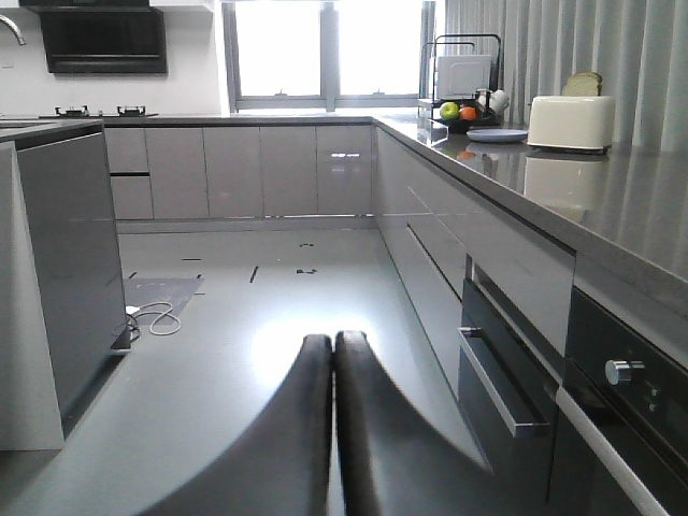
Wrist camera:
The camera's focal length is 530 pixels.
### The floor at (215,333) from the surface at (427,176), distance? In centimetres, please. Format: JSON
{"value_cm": 112}

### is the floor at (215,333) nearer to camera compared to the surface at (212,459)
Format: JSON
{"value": false}

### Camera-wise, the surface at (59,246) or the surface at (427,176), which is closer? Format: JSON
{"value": "surface at (59,246)"}

